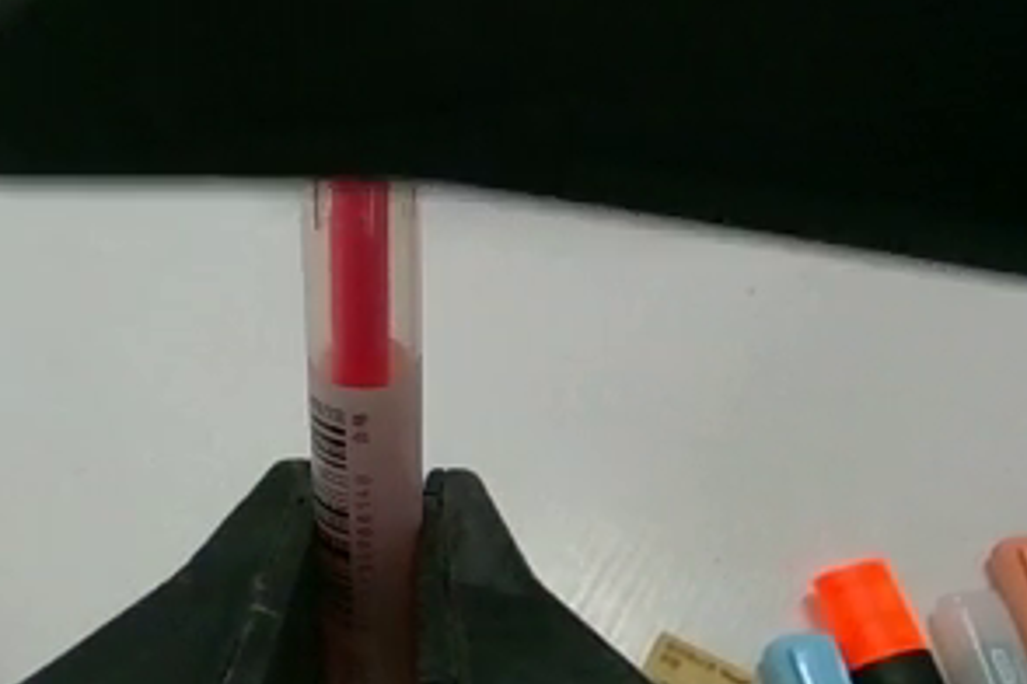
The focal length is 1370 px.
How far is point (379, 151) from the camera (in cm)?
8.0
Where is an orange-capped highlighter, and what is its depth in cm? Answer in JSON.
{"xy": [861, 608], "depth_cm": 41.9}
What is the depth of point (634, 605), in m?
0.427
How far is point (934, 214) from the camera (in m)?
0.086
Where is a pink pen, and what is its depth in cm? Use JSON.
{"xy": [365, 294], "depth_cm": 10.8}
